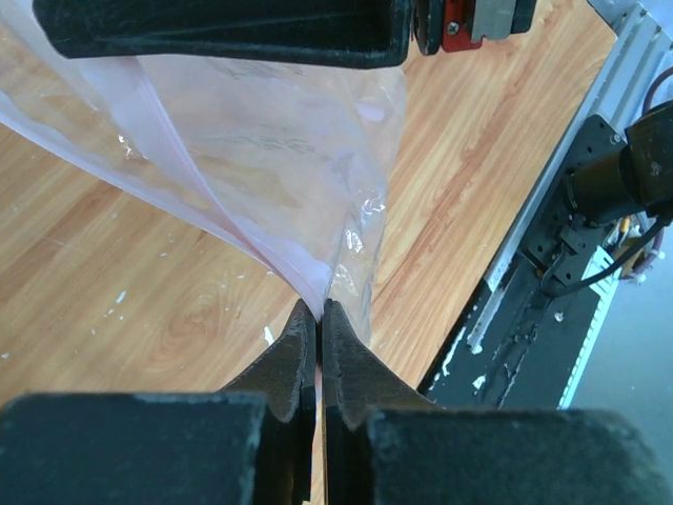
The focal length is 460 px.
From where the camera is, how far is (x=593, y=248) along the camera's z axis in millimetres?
457

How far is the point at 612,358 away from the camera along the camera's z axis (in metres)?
0.443

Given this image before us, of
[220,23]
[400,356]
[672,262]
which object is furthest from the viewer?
[672,262]

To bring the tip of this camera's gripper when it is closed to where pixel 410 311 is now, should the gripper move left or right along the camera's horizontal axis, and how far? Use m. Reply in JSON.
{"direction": "right", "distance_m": 0.065}

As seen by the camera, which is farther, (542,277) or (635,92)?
(635,92)

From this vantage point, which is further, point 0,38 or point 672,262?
point 672,262

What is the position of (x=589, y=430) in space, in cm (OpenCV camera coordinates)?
(1.9, 1.3, 3.4)

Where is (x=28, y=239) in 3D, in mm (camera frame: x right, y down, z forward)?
(-191, -8, 274)

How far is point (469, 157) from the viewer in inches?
16.75

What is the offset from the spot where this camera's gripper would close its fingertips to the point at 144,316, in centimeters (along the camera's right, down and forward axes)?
(-12.0, 2.3, 14.2)

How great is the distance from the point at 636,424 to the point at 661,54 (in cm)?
46.3

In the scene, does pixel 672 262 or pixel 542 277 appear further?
pixel 672 262

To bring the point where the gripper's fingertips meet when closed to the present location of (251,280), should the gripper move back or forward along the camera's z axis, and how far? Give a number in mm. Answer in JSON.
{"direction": "forward", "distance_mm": 174}

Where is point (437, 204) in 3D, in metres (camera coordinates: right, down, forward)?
(0.088, -0.042, 0.401)

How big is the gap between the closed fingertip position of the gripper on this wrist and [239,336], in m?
0.179

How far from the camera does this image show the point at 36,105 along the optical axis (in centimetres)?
28.9

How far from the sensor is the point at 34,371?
0.262m

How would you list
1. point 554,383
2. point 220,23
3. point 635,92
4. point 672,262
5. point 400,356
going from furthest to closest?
point 635,92, point 672,262, point 554,383, point 400,356, point 220,23

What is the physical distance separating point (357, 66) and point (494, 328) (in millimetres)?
349

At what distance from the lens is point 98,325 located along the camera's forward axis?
28.0 cm

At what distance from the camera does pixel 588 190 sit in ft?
1.416

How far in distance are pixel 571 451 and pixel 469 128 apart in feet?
1.425

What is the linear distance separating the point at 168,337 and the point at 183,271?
44 millimetres

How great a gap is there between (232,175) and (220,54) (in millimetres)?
205

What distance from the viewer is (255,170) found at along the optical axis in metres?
0.304

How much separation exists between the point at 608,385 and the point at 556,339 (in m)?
0.076

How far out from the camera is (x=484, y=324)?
0.395 meters
